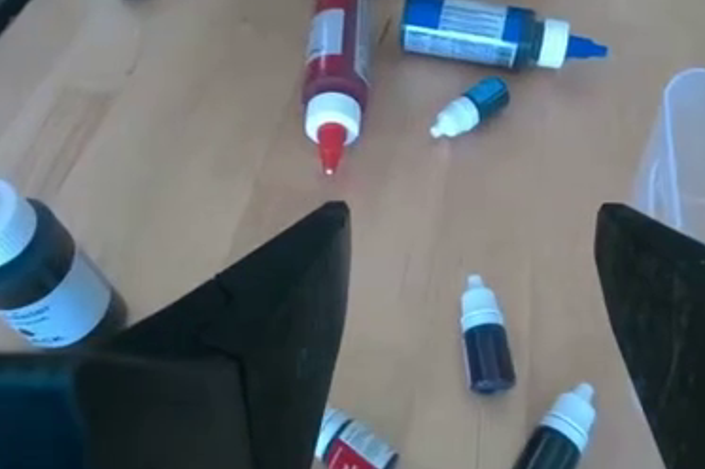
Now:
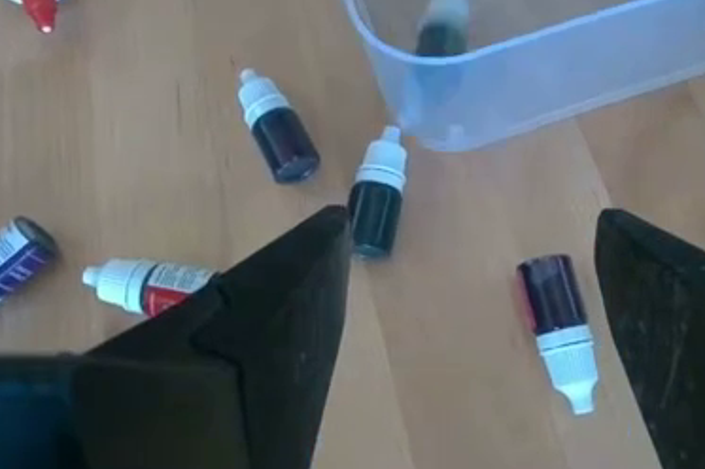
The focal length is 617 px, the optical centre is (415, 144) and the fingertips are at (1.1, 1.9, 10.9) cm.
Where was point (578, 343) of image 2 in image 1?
out of view
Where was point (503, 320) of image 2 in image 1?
out of view
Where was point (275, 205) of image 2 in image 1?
[460, 408]
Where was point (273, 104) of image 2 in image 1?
[490, 319]
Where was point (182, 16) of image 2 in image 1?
[431, 200]
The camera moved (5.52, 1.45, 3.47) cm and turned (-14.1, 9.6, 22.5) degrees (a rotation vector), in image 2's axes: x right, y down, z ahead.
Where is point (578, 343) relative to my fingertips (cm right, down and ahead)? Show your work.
In image 1: out of view, so can't triangulate
Depth by eye ≈ 19.5 cm
Right of the camera = (x - centre x) · depth / focal length = (578 - 415) · 19.5 / 617 = 5.2 cm
Down from the camera = (y - centre y) · depth / focal length = (343 - 144) · 19.5 / 617 = 6.3 cm
Offset = (right, down, depth) - fingertips = (5.2, 6.3, 19.5) - (1.1, 1.9, 10.9) = (4.1, 4.4, 8.6) cm
Would closing now pinch that exact spot? no
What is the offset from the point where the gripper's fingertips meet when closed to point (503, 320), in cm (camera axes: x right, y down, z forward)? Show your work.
In image 1: out of view, so can't triangulate
Depth by eye ≈ 21.1 cm
Right of the camera = (x - centre x) · depth / focal length = (503 - 415) · 21.1 / 617 = 3.0 cm
Down from the camera = (y - centre y) · depth / focal length = (320 - 144) · 21.1 / 617 = 6.0 cm
Offset = (right, down, depth) - fingertips = (3.0, 6.0, 21.1) - (1.1, 1.9, 10.9) = (1.9, 4.1, 10.2) cm
Would closing now pinch that exact spot? no
